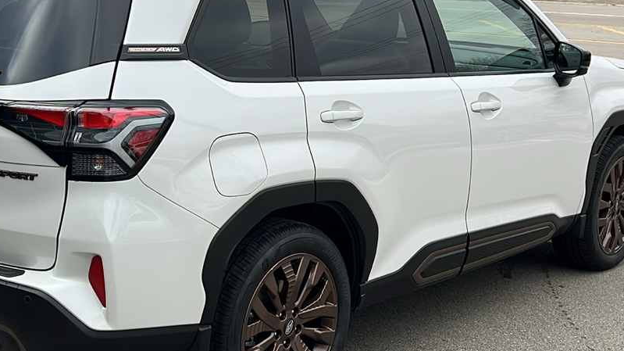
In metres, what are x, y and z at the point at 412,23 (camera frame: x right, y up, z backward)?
(0.42, 0.64, -4.27)

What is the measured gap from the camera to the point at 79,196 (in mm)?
2978

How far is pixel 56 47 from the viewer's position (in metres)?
3.09

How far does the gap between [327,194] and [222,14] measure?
75 centimetres

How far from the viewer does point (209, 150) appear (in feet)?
10.5

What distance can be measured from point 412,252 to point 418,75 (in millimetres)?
728

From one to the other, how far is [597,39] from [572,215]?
16637 millimetres

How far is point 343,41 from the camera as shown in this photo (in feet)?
12.8

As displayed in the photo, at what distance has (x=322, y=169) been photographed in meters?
3.58

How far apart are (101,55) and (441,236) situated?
182cm

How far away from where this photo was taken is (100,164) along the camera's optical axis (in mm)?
2970

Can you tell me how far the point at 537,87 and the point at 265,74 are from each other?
69.9 inches

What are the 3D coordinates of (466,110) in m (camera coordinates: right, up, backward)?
(0.65, 0.28, -4.30)

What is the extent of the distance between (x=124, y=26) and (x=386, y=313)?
2.39m

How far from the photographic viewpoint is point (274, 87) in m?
3.50

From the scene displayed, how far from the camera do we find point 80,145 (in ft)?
9.66

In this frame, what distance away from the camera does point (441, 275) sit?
4378 mm

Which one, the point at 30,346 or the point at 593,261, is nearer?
the point at 30,346

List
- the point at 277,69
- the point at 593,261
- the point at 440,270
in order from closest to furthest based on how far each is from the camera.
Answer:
1. the point at 277,69
2. the point at 440,270
3. the point at 593,261

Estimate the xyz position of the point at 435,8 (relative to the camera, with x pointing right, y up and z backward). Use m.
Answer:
(0.54, 0.73, -4.43)

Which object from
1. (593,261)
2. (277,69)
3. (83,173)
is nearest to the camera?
(83,173)

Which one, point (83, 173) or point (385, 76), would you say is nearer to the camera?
point (83, 173)

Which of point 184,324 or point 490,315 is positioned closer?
point 184,324
